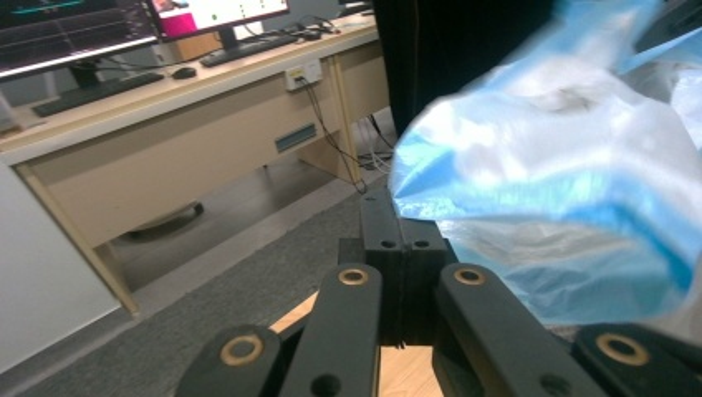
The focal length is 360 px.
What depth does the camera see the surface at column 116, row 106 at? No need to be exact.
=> I'd say 46 in.
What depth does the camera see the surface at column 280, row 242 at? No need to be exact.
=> I'd say 63 in.
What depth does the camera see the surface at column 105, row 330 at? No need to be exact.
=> I'd say 52 in.
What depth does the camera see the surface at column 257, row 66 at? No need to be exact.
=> I'd say 54 in.
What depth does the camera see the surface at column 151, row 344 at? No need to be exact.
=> I'd say 49 in.
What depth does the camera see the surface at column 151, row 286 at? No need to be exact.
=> I'd say 59 in.
